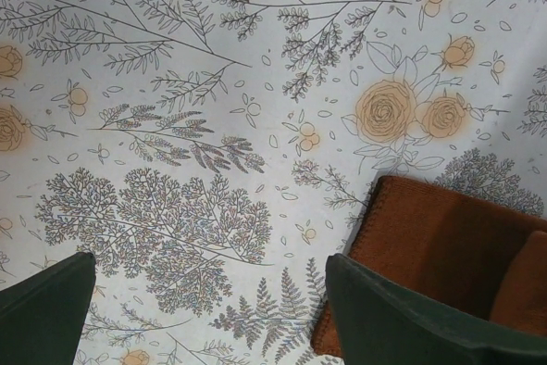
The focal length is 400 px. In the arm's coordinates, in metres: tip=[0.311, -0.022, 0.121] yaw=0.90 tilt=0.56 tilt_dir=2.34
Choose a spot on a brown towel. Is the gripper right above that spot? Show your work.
Brown towel: at (470, 242)
Spot straight below the gripper: (197, 183)
Offset right in the image ≈ 0.191 m
Offset up in the image ≈ -0.043 m
Image right, in the arm's axes = (cos(yaw), sin(yaw)) = (cos(0.90), sin(0.90)) = (0.622, 0.783)
Image up, in the arm's axes = (-sin(yaw), cos(yaw)) = (-0.783, 0.622)
Move = offset right × image right + offset up × image up = 0.191 × (0.622, 0.783) + (-0.043) × (-0.783, 0.622) = (0.152, 0.123) m
Goal = tip + move = (0.311, -0.022) + (0.152, 0.123) = (0.463, 0.101) m
Length of the move = √(0.152² + 0.123²) = 0.196 m
Lined up (within 0.02 m)? 0.196 ≥ 0.02, so no
